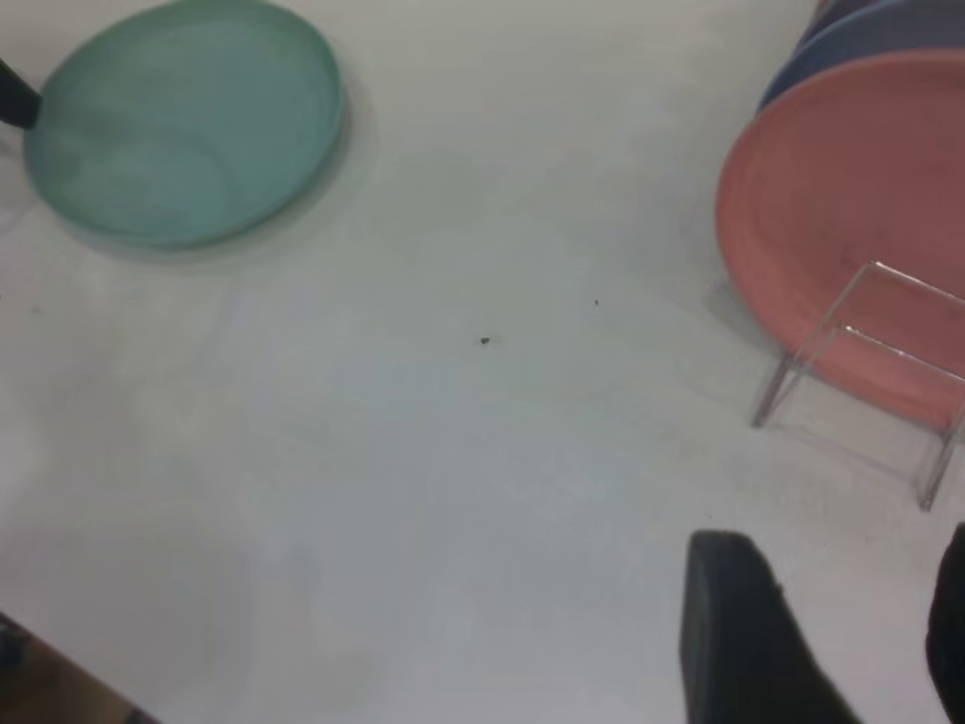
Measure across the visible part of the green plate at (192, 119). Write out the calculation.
Actual span ≈ 20.7 cm
Edges: (29, 173), (338, 75)
Apparent span = √((338 − 29)² + (173 − 75)²) = 324 px
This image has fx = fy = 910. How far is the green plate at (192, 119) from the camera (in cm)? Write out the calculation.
Distance from the camera = focal length × actual span / apparent span = 910 × 20.7 / 324 = 58.1 cm
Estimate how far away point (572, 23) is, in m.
0.629
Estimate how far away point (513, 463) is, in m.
0.472
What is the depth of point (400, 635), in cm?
43.4
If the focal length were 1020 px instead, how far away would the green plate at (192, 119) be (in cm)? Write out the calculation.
Distance from the camera = focal length × actual span / apparent span = 1020 × 20.7 / 324 = 65.2 cm
